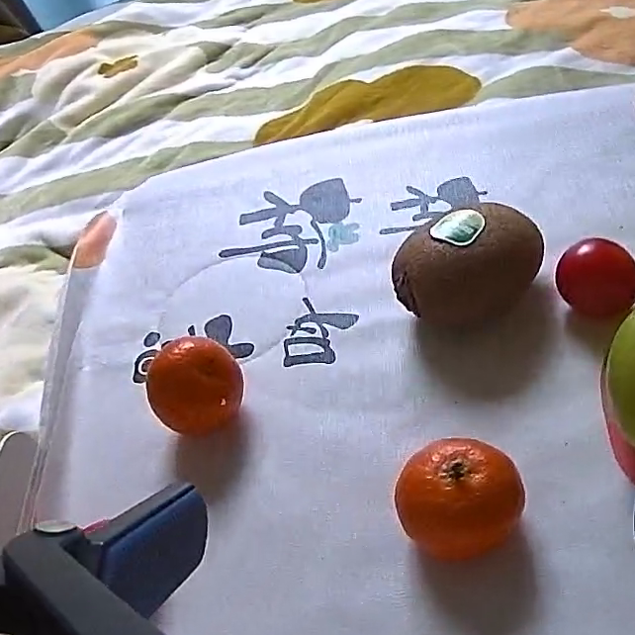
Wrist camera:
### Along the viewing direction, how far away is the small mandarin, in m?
Estimated at 0.207m.

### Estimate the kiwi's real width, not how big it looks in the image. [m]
I'd put it at 0.043m.

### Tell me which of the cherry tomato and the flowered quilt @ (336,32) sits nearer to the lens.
The cherry tomato, by the look of it.

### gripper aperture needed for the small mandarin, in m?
That'd be about 0.038m.

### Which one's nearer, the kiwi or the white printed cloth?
The white printed cloth is closer.

